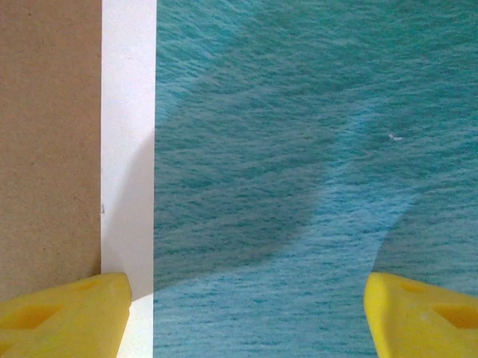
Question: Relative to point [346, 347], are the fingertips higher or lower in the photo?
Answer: higher

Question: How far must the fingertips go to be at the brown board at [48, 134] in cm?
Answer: 7.6 cm

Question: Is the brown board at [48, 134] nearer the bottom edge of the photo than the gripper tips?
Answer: no

